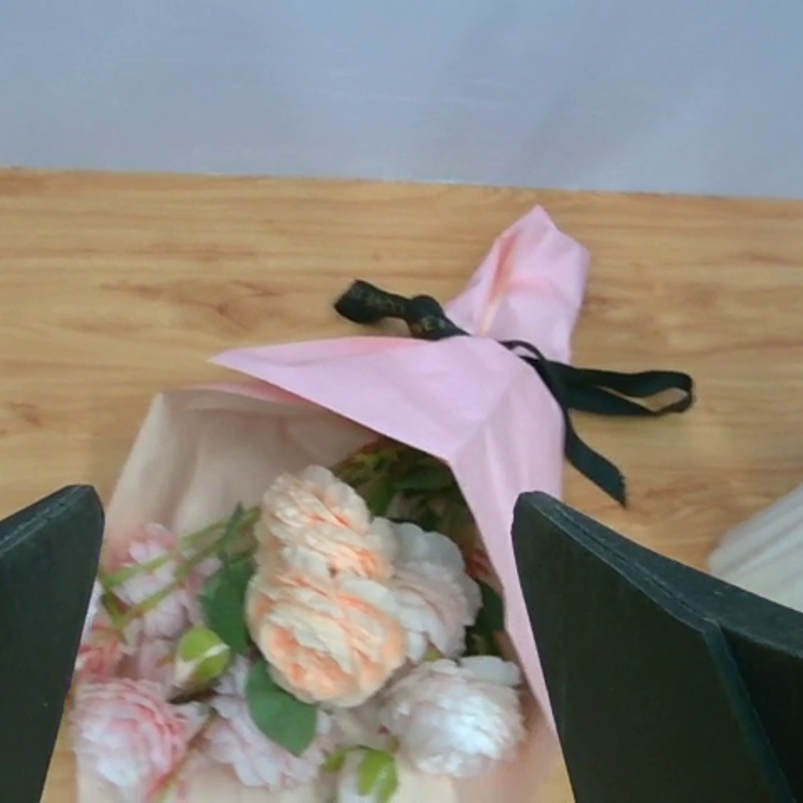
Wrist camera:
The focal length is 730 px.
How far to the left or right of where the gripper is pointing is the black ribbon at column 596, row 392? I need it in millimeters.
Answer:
right: 212
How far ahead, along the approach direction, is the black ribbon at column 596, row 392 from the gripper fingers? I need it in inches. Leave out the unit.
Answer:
11
